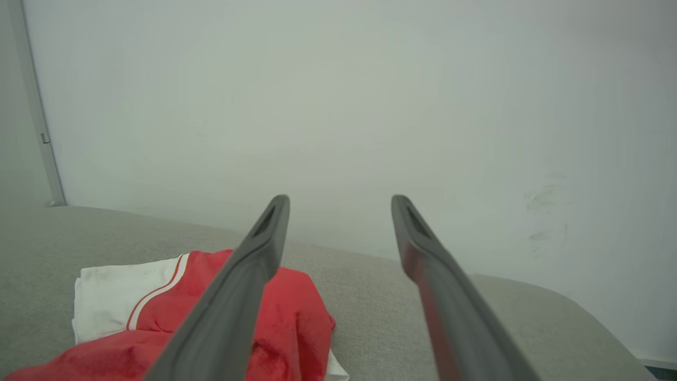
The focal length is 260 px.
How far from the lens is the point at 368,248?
0.664 metres

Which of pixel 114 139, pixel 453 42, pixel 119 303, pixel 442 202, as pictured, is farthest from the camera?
pixel 114 139

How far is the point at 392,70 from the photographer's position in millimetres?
543

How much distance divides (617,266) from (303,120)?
0.820m

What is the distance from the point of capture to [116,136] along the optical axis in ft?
2.303

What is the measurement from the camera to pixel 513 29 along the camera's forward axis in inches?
19.07

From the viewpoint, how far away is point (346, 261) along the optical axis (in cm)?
44.7

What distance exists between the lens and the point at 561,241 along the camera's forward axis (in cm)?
58.0

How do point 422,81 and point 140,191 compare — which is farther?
point 140,191

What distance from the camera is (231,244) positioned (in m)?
0.454

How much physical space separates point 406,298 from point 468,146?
14.58 inches

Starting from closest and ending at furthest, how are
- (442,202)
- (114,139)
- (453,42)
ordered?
(453,42), (442,202), (114,139)

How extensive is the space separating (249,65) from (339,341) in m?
0.584

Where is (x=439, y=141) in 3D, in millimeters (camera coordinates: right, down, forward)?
(227, -105, 566)

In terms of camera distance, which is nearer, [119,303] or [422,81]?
[119,303]

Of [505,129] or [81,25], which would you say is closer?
[505,129]

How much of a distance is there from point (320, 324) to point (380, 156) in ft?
1.426

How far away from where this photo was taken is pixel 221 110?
62.9 centimetres

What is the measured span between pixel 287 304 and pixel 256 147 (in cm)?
49.4

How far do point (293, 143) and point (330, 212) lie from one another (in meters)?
0.196

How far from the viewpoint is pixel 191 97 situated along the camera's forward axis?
0.633 meters

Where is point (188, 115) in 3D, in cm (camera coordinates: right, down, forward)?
(-37.9, -18.6, 64.7)

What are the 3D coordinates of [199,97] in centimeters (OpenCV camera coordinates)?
(-34.1, -22.5, 62.9)
